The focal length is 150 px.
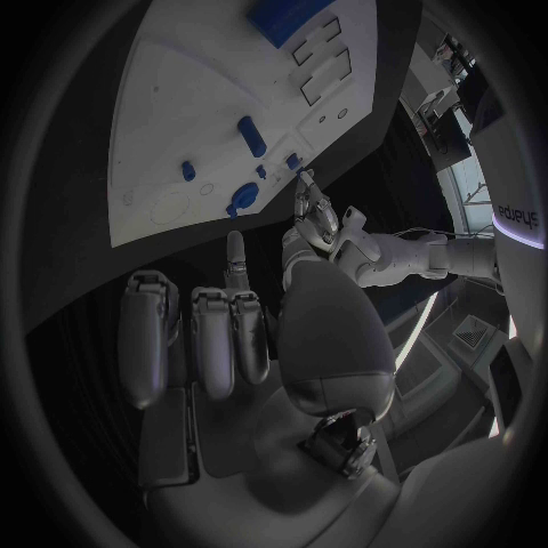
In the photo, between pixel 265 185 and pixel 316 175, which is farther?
pixel 316 175

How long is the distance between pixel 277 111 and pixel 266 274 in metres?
0.724

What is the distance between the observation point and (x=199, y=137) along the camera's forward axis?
0.116m

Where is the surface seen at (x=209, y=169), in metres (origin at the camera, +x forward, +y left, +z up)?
(0.169, 0.078, 0.106)

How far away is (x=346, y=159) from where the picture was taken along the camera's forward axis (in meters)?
0.463

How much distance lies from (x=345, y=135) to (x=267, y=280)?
26.27 inches

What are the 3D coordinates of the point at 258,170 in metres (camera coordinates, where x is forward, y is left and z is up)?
(0.249, 0.022, 0.146)

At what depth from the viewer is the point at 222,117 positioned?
111 mm

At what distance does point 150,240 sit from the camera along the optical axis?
0.220 m

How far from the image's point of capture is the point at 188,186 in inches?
7.13

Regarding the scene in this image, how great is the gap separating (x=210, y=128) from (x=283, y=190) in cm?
33.4

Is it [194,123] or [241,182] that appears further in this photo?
[241,182]

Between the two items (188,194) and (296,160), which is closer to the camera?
(188,194)

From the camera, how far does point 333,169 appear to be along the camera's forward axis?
496 millimetres

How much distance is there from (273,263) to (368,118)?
0.731 m

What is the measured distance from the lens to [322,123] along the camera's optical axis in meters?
0.208

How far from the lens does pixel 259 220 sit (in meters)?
0.562

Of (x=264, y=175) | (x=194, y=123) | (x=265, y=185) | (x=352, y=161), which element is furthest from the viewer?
(x=352, y=161)

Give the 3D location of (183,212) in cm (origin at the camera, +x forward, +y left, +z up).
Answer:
(22.3, 14.6, 8.1)

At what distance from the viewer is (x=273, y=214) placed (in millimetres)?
593

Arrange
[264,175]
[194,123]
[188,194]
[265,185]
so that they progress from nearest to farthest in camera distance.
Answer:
[194,123], [188,194], [264,175], [265,185]

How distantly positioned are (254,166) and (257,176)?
0.037m

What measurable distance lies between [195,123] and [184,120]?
0.012m
